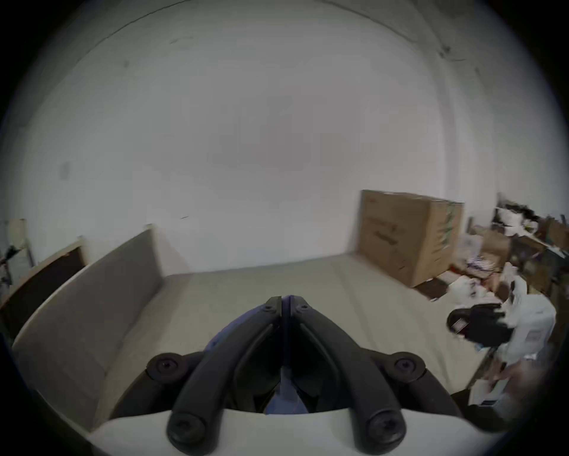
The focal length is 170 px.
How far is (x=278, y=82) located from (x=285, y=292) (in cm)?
133.2

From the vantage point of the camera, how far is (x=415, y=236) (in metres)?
0.724

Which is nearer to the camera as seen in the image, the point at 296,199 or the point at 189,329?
the point at 189,329

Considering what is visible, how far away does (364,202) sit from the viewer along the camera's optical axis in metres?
1.164

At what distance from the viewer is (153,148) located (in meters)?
0.790

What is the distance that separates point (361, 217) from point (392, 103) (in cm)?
109.6

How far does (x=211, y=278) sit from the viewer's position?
1027 millimetres

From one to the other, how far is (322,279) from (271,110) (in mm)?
1116

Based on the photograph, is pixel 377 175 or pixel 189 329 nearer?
pixel 189 329

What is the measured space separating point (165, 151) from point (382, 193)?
4.641 ft

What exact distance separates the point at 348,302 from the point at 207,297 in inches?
29.83

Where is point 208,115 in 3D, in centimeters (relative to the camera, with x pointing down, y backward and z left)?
(-70.3, -82.8, 47.3)

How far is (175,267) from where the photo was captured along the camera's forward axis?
1015 millimetres

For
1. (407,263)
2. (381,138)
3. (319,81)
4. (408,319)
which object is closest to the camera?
(408,319)

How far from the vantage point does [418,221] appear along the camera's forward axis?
69.3cm

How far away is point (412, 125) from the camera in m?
1.111

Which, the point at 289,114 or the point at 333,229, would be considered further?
the point at 333,229

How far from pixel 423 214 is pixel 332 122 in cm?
84.0

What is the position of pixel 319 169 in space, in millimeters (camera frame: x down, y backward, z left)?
(-398, -1082, -238)

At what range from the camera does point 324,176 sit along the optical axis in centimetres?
110.4

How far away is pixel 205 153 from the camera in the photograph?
892 millimetres

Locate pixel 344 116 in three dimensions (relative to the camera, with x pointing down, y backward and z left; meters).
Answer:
(-0.819, -1.004, -0.433)

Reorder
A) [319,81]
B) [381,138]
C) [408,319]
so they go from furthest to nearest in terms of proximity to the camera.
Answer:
[381,138] → [319,81] → [408,319]
